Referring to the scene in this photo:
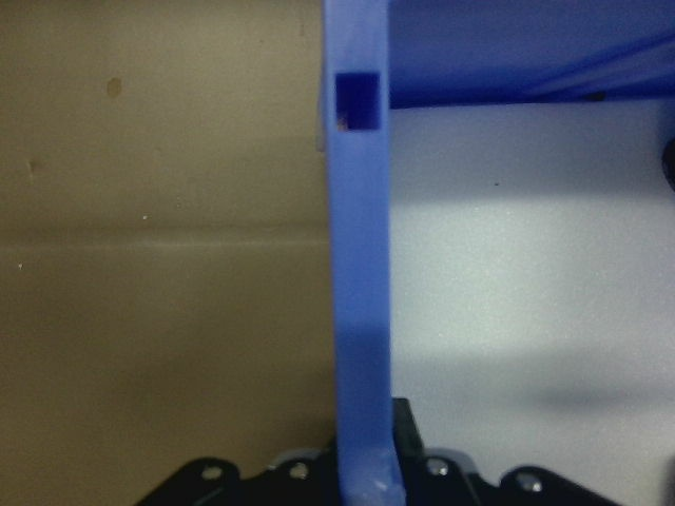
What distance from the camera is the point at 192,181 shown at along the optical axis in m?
0.252

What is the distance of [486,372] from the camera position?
0.706 feet

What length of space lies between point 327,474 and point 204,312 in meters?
0.169

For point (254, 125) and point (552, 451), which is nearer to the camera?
point (552, 451)

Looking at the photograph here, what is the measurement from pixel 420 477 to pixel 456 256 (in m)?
0.113

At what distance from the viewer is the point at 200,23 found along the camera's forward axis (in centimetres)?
24.2

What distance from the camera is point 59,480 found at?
0.275 meters

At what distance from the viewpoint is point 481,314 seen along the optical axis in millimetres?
211

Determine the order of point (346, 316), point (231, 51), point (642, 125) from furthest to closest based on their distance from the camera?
point (231, 51) → point (642, 125) → point (346, 316)

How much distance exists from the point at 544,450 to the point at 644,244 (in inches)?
4.02

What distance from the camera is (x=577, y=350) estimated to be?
215 millimetres

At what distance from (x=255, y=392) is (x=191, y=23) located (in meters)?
0.195

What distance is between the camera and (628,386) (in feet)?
0.714

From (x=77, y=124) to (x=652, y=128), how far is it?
0.269 meters

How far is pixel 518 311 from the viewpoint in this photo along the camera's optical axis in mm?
211

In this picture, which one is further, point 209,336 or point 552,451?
point 209,336

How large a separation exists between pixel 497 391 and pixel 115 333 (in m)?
0.198

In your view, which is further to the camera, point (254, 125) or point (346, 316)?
point (254, 125)

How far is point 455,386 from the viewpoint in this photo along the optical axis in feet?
0.708

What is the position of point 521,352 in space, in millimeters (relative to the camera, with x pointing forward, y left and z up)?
(214, -79, -44)

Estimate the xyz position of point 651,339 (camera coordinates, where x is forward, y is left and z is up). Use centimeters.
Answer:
(21.5, -13.7, -3.9)

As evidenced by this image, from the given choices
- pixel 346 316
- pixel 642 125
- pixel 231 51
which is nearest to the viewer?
pixel 346 316

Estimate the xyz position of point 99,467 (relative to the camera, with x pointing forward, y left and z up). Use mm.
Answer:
(274, 137, -122)
